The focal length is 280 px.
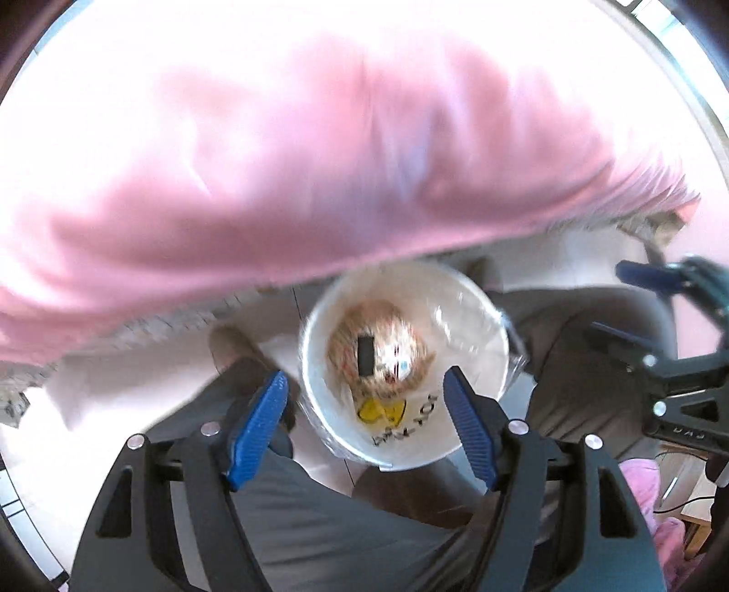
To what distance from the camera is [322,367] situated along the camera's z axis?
1.082ft

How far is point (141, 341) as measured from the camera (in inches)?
8.94

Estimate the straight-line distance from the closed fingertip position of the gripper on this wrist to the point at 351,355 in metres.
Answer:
0.432

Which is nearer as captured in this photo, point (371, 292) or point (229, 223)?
point (229, 223)

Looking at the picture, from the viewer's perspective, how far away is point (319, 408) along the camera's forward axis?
27.6cm

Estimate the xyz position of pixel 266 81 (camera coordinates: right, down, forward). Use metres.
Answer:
(-0.037, -0.082, 0.074)

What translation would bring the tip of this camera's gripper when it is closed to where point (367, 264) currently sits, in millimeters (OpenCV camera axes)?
(0, -62, 72)

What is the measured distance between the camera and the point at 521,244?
2.167 ft

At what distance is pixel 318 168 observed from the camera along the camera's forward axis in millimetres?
106

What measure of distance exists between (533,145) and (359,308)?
0.465 metres

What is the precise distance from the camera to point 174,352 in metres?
0.502

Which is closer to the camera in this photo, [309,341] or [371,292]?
[309,341]

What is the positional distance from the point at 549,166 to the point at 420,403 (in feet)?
1.234

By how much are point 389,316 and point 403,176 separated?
456mm

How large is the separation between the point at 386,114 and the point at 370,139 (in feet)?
0.044

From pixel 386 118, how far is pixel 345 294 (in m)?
0.263

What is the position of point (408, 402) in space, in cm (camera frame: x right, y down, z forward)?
(6.9, 16.6, 44.3)

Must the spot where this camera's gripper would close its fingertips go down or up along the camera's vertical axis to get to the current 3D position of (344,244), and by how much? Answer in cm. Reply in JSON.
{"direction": "up", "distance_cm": 7.0}

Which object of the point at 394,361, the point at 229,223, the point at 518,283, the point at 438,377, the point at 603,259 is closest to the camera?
the point at 229,223

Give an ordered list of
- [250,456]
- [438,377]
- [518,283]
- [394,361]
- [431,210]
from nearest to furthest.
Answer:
[250,456], [431,210], [438,377], [394,361], [518,283]

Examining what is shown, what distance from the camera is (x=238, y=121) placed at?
0.080 meters

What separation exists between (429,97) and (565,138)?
103 millimetres

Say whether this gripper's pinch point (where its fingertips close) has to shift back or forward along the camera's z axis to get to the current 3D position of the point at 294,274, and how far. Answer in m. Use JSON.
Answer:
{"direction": "forward", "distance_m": 0.049}

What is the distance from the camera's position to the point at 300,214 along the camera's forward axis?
0.404ft

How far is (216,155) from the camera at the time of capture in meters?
0.085

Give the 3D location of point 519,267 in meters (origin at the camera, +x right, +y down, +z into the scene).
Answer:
(0.398, -0.093, 0.652)
